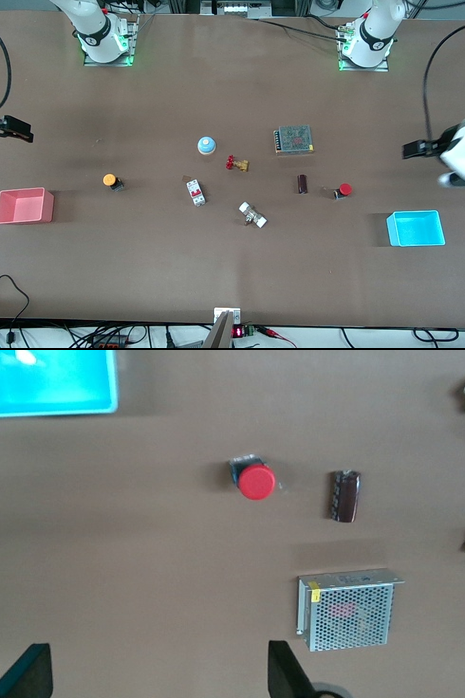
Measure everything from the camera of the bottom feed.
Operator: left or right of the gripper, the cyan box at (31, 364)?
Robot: Left.
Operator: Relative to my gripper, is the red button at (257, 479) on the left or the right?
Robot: Right.
